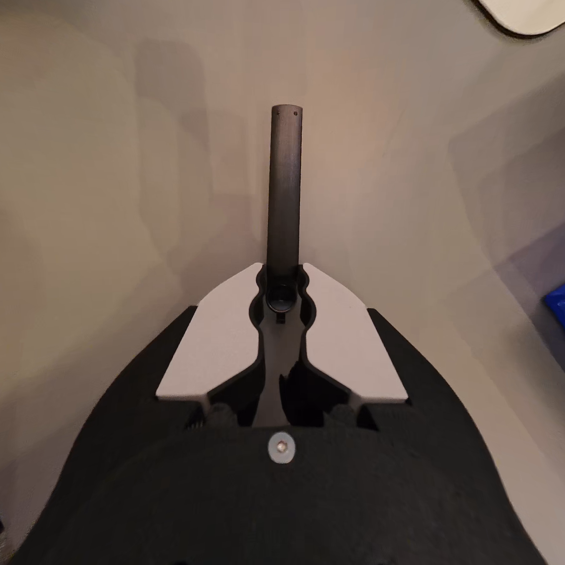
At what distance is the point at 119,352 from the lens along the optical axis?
158 millimetres

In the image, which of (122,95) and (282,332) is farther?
(122,95)

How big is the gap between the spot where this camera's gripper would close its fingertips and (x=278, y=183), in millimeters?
52

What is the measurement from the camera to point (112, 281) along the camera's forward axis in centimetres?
16.3

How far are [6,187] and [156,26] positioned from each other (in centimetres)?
16.7

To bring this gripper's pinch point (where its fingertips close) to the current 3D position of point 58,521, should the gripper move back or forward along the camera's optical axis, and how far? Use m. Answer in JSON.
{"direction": "back", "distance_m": 0.102}

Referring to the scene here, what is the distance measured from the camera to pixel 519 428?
5.85 inches

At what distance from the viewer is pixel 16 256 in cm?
16.6

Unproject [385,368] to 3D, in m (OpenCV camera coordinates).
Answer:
(0.031, 0.026, 0.071)

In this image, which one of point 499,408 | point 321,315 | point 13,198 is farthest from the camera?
point 13,198

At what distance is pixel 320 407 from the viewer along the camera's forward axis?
0.074 meters

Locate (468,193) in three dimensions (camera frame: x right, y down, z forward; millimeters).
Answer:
(131, -63, 167)

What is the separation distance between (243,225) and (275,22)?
0.166m

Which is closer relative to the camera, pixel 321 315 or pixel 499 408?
pixel 321 315

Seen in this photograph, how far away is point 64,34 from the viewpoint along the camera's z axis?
186 millimetres

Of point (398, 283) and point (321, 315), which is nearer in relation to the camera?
point (321, 315)

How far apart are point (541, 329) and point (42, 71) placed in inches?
15.94

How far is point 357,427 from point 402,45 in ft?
0.852

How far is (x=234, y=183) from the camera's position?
171mm

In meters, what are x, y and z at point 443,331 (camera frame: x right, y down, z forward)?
(0.107, 0.032, 0.157)

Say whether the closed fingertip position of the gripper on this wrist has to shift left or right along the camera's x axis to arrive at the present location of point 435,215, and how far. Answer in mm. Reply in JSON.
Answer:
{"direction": "right", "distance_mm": 107}

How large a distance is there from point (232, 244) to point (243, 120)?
0.309 feet

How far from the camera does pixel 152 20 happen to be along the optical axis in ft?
0.612

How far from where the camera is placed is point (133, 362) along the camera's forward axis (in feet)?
0.234

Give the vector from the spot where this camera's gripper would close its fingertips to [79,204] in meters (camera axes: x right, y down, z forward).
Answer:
(-0.145, -0.047, 0.026)

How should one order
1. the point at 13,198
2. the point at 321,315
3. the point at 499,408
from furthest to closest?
the point at 13,198 > the point at 499,408 > the point at 321,315

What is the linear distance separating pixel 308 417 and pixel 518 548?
0.120 m
